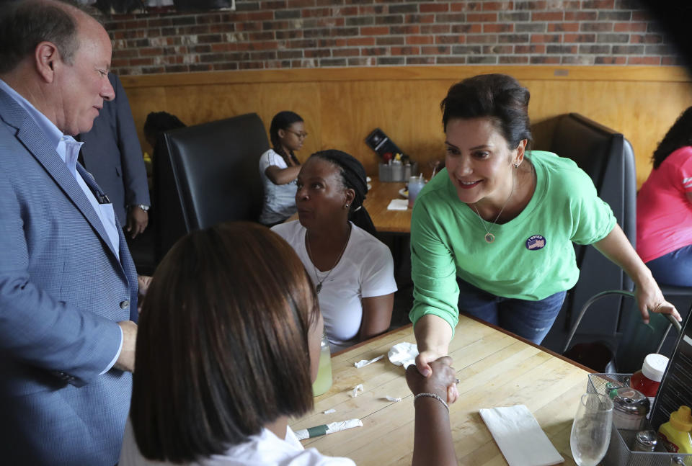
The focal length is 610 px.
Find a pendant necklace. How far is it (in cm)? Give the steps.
Location: (489, 232)
Edge pixels: (485, 241), (514, 177)
Apparent size = √((514 - 485)² + (241 - 177)²) = 70 px
Real size ≈ 19.3 cm
Distance = focal length × real size / apparent size = 610 × 19.3 / 70 = 168.2 cm
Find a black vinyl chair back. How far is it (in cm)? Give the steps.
Location: (615, 193)
Edge pixels: (594, 122), (602, 333)
Apparent size = √((602 - 594)² + (333 - 122)²) = 211 px
Real size ≈ 88.6 cm
Distance = focal length × real size / apparent size = 610 × 88.6 / 211 = 256.1 cm
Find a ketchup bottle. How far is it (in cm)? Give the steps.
Location: (649, 375)
Edge pixels: (642, 392), (659, 354)
Apparent size = √((659 - 642)² + (392 - 354)²) = 42 px
Real size ≈ 9.1 cm
Distance = focal length × real size / apparent size = 610 × 9.1 / 42 = 132.2 cm
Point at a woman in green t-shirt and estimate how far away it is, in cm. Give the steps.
Location: (505, 225)
Edge pixels: (488, 74), (520, 335)
Apparent size = √((520 - 488)² + (335 - 74)²) = 263 px
Real size ≈ 72.6 cm
Distance = focal length × real size / apparent size = 610 × 72.6 / 263 = 168.4 cm
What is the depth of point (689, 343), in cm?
122.3
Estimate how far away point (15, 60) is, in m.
1.348
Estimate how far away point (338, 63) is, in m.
3.786
